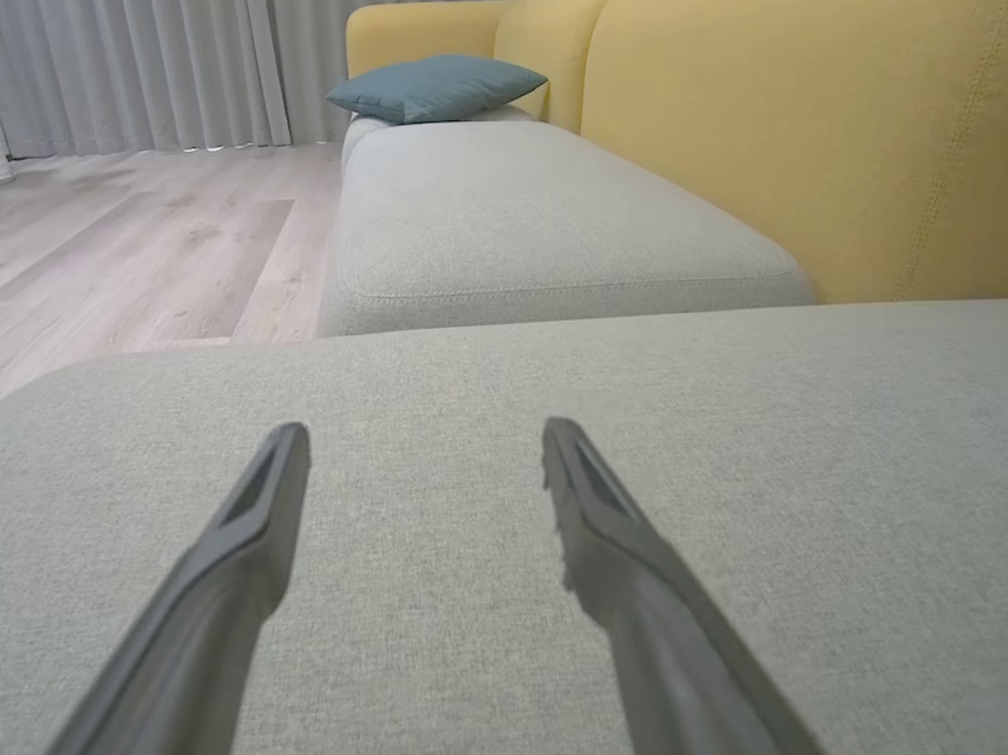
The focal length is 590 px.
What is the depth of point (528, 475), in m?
0.294
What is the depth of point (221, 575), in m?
0.073
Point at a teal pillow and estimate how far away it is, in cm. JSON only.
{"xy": [447, 86], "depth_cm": 159.4}
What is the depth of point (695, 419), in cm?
32.5
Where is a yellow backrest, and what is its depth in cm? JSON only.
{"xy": [911, 90], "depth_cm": 56.4}
